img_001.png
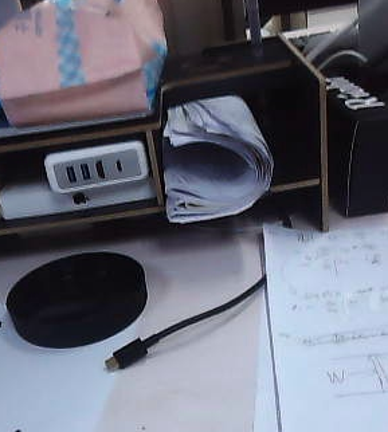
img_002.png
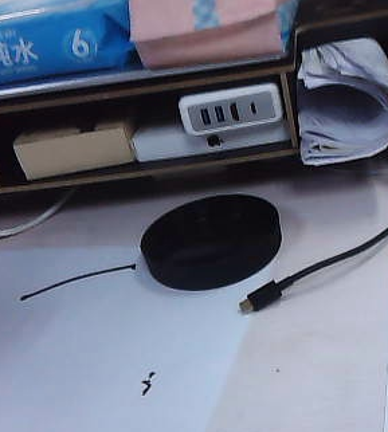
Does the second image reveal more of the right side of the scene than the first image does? No
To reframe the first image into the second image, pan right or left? Left
